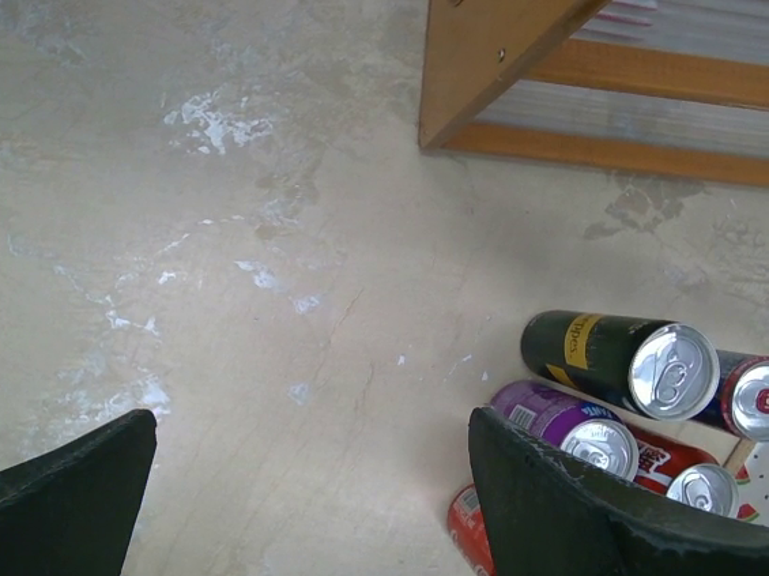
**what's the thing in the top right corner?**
part of a brown wooden rack

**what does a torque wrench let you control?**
how tightly a fastener is turned

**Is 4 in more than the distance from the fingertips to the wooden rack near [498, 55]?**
no

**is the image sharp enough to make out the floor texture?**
Yes, the scuffs and pale patches on the surface are clear enough to see.

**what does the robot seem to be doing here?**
It looks like a gripper is working near some drink cans, perhaps to pick or place one, but it isn't holding anything visible yet.

